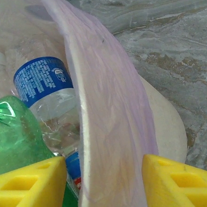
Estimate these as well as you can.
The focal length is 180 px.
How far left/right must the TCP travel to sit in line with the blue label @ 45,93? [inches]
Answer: 2 in left, approximately.
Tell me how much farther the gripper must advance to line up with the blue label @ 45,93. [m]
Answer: 0.08 m from the fingertips.
